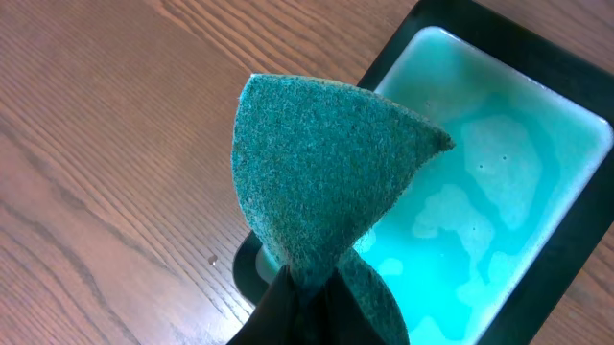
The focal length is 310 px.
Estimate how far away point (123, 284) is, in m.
0.275
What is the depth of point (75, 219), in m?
0.288
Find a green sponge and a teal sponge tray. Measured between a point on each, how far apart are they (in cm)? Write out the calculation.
Green sponge: at (333, 147), depth ≈ 8.5 cm
Teal sponge tray: at (476, 250), depth ≈ 23.8 cm
Gap across the image ≈ 13.9 cm
Depth gap = 23.8 - 8.5 = 15.3 cm
Distance = √(gap across the image² + depth gap²) = √(13.9² + 15.3²) = 20.7 cm
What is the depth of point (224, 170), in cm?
27.6
